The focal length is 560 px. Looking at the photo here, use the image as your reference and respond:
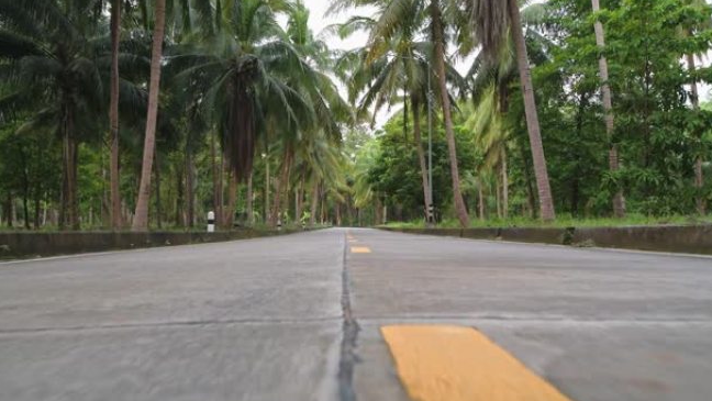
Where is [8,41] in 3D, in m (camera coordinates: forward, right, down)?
(16.20, -10.01, -4.58)

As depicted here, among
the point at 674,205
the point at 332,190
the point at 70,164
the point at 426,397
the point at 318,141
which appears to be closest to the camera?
the point at 426,397

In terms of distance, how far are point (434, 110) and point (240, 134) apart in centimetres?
1147

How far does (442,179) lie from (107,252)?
2942 cm

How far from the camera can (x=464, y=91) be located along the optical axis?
26250 mm

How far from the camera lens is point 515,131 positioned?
20516 millimetres

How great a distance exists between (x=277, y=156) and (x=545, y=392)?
1553 inches

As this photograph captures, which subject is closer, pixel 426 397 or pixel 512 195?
pixel 426 397

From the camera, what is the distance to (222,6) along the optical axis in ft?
63.5

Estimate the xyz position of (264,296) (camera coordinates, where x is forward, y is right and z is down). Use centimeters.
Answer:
(296, -48, 50)

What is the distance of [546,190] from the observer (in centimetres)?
1285

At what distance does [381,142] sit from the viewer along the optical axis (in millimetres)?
39844

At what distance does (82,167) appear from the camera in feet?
91.9

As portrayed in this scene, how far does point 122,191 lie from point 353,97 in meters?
19.5

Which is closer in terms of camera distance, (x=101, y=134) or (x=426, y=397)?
(x=426, y=397)

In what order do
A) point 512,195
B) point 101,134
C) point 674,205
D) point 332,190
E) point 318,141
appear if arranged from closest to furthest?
point 674,205, point 101,134, point 318,141, point 512,195, point 332,190

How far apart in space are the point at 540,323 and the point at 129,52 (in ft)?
67.8

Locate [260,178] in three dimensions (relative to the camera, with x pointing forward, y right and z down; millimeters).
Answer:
(46968, -7928, -1834)

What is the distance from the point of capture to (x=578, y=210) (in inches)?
918

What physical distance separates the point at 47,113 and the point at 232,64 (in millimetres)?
8023

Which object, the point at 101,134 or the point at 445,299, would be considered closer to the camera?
the point at 445,299

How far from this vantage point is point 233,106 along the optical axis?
830 inches

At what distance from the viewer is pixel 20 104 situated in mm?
20000
